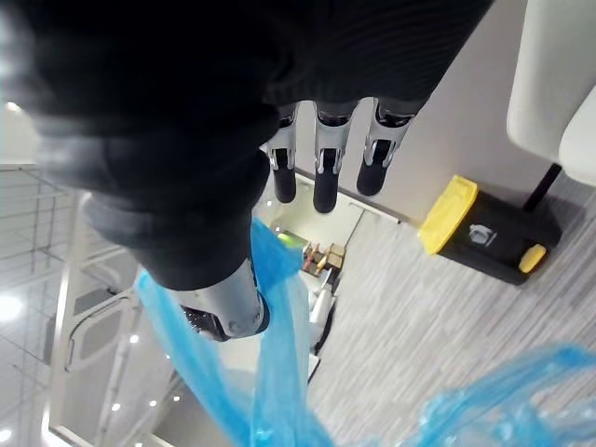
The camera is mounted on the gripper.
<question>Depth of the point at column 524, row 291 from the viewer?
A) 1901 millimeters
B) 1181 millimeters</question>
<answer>B)</answer>
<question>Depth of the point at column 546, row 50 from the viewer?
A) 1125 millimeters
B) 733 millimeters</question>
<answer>B)</answer>
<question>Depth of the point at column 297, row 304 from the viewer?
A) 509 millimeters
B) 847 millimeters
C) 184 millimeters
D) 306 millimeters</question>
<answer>C)</answer>
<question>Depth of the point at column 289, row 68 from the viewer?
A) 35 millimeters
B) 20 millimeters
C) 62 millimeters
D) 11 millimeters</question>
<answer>C)</answer>
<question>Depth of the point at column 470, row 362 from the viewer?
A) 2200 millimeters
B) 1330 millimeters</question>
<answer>B)</answer>
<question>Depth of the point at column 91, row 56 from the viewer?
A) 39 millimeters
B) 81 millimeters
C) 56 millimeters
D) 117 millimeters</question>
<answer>A)</answer>
